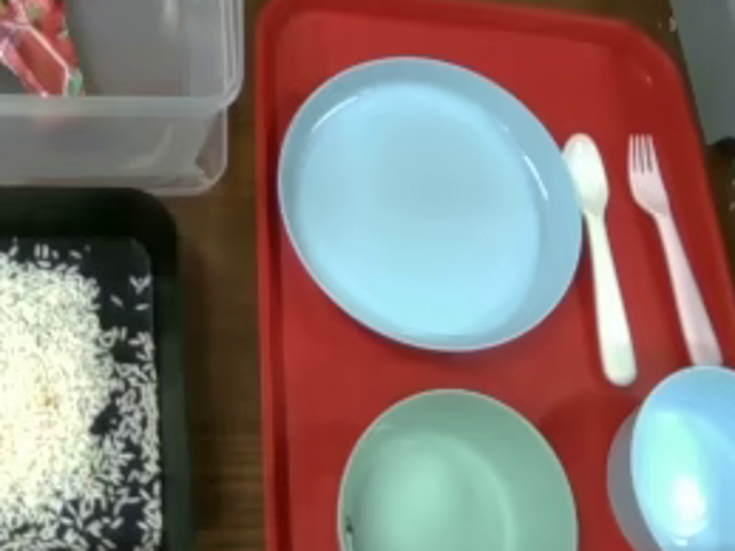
Could a parallel gripper set to 4 inches close around the light-blue plate near (427, 194)? (yes/no)
No.
Of the light-blue plate near (427, 194) and the mint-green bowl, which has the smaller depth?
mint-green bowl
